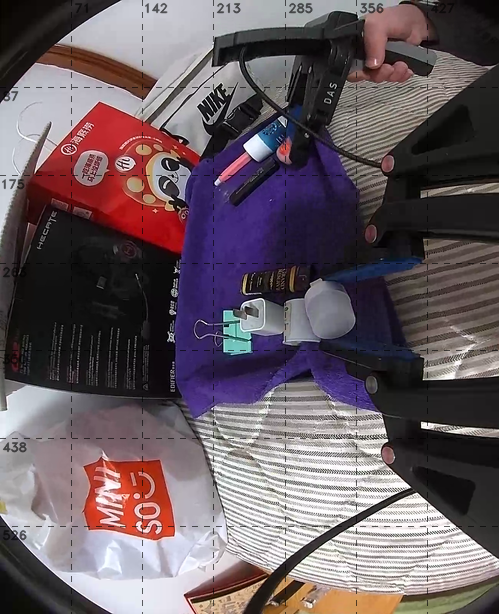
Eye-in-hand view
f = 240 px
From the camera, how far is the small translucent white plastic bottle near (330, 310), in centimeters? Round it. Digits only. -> 11
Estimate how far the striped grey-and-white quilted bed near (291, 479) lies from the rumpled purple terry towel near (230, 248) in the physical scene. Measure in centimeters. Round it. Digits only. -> 26
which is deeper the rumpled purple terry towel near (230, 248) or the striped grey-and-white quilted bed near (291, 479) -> rumpled purple terry towel
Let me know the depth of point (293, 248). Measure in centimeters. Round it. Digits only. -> 22
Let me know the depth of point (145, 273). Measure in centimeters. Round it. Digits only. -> 28
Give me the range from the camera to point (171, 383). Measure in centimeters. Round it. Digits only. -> 27
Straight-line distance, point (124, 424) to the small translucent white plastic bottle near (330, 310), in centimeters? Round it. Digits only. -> 22
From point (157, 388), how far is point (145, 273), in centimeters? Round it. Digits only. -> 15
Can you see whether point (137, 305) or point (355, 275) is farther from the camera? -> point (137, 305)
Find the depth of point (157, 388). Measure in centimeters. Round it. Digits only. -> 26
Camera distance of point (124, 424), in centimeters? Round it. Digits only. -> 19
